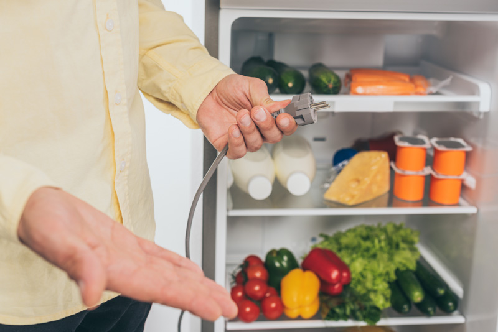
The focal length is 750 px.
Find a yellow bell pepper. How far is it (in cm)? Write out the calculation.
Pixel: (300, 293)
Opposite edges: (299, 268), (301, 316)
Apparent size = √((301 - 299)² + (316 - 268)²) = 48 px
True size ≈ 10.5 cm
Depth = focal length · true size / apparent size = 750 · 10.5 / 48 = 164.1 cm
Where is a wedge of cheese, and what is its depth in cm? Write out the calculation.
Pixel: (361, 179)
Opposite edges: (328, 200), (388, 159)
Apparent size = √((388 - 328)² + (200 - 159)²) = 73 px
True size ≈ 16.0 cm
Depth = focal length · true size / apparent size = 750 · 16.0 / 73 = 164.4 cm
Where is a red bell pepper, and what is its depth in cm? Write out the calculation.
Pixel: (327, 266)
Opposite edges: (307, 255), (350, 280)
Apparent size = √((350 - 307)² + (280 - 255)²) = 50 px
True size ≈ 11.1 cm
Depth = focal length · true size / apparent size = 750 · 11.1 / 50 = 166.5 cm
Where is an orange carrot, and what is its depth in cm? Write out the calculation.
Pixel: (383, 87)
Opposite edges: (351, 87), (414, 87)
Apparent size = 414 - 351 = 63 px
True size ≈ 13.3 cm
Depth = focal length · true size / apparent size = 750 · 13.3 / 63 = 158.3 cm
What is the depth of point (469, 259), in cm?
164.9
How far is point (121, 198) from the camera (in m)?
1.168
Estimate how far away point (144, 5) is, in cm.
128.5
